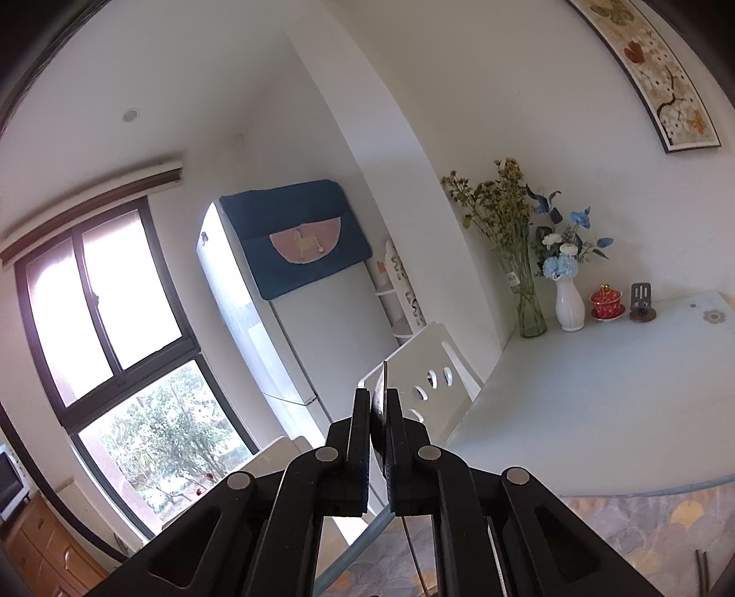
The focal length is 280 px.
Operator: Any idea how far the surface at x=452, y=336 is from the surface at x=181, y=151?
Robot: 185.6 centimeters
Operator: I want to know how far the surface at x=150, y=484 is from the camera.
Robot: 113.1 centimeters
Operator: The surface at x=352, y=492 or the surface at x=158, y=191, which one's closer?
Robot: the surface at x=352, y=492
Operator: depth check: the surface at x=452, y=336 vs the surface at x=376, y=233, which is farther
Robot: the surface at x=376, y=233
Operator: Which object has the greater depth, the surface at x=181, y=151 or the surface at x=492, y=400?
Robot: the surface at x=181, y=151
Operator: Compute the norm of the vector from the surface at x=352, y=492 to the surface at x=150, y=484.
Robot: 193.1 centimeters
